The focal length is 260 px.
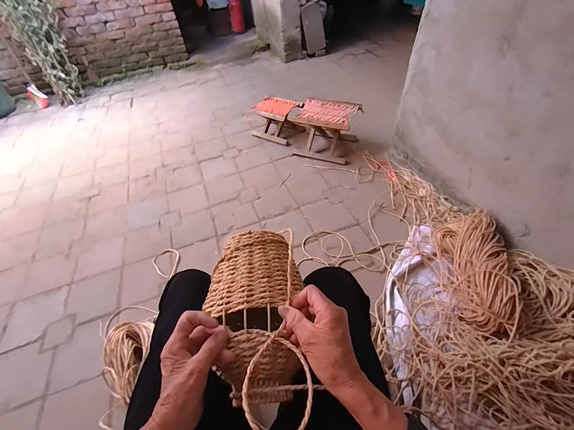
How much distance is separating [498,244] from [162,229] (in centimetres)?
142.4

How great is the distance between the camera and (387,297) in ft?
3.10

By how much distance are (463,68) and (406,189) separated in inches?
21.77

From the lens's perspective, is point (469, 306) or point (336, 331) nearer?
point (336, 331)

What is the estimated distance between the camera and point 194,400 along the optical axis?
0.28m

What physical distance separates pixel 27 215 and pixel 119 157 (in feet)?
1.85

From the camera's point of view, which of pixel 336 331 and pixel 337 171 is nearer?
pixel 336 331

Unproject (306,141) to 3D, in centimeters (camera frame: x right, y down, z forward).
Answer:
(11.8, -45.2, 161.9)

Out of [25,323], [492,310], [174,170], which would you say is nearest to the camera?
[492,310]

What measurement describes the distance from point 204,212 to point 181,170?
420 millimetres

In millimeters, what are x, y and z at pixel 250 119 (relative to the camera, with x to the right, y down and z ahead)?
(-268, -693, 1905)

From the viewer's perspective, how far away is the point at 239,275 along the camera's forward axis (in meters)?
0.39

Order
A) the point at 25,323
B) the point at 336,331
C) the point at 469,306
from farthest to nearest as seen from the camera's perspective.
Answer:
the point at 25,323, the point at 469,306, the point at 336,331

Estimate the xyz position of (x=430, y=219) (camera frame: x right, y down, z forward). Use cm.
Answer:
(65.3, 1.9, 119.5)

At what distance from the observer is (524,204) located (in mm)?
940

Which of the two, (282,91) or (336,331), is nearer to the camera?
(336,331)

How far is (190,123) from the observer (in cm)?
193.1

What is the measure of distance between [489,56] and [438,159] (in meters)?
0.44

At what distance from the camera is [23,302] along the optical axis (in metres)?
1.04

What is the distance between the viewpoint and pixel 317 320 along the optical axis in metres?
0.32

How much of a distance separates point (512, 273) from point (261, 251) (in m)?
0.99

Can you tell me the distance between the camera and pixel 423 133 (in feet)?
4.11

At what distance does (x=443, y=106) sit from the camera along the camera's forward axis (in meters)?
1.11
